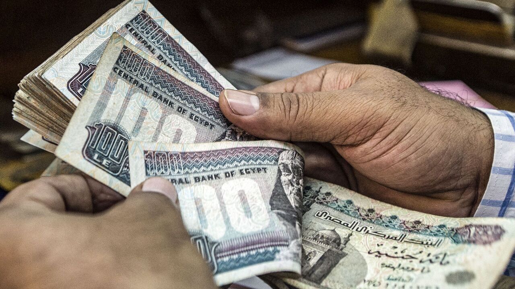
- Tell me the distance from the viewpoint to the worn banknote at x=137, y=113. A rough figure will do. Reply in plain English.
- The worn banknote at x=137, y=113 has a depth from the camera of 28 cm.
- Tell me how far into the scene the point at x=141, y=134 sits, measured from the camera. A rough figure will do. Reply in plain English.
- The point at x=141, y=134 lies at roughly 28 cm from the camera.
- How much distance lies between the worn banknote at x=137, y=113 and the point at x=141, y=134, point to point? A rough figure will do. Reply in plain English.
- The direct distance between the worn banknote at x=137, y=113 and the point at x=141, y=134 works out to 1 cm.
